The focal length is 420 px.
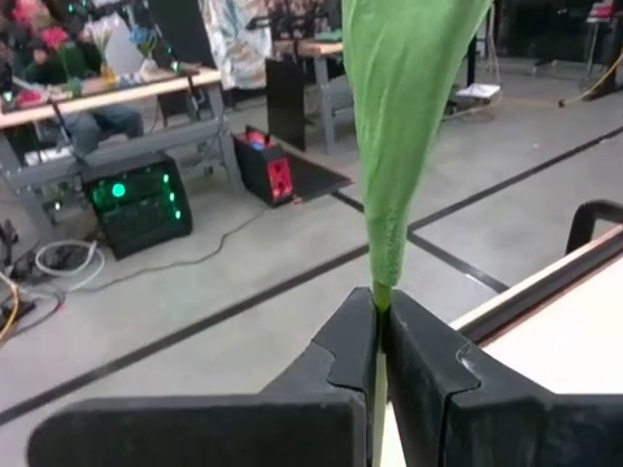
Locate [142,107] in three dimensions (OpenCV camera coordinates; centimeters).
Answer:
(-112.8, -84.9, 289.9)

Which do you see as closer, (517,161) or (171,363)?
(171,363)

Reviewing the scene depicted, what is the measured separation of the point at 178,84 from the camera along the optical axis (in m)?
2.449

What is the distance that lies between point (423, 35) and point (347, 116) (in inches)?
143.72

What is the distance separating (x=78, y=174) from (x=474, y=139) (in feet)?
9.206

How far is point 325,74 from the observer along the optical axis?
3.163 m

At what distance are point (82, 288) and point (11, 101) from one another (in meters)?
1.071

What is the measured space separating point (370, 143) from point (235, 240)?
2.390 m

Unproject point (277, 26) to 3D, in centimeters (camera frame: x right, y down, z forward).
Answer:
(-28.8, -178.0, 364.4)

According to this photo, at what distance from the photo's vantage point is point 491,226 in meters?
2.213

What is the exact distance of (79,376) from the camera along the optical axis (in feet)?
5.558

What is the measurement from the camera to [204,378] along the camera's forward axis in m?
1.595

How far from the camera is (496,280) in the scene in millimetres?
1826

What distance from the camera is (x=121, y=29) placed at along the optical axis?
105.45 inches

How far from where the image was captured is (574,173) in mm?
2606

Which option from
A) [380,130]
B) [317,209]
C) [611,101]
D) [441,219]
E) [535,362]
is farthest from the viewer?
[611,101]

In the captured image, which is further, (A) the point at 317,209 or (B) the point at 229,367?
(A) the point at 317,209

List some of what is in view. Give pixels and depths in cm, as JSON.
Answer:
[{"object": "green stem", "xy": [382, 296], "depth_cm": 9.8}]
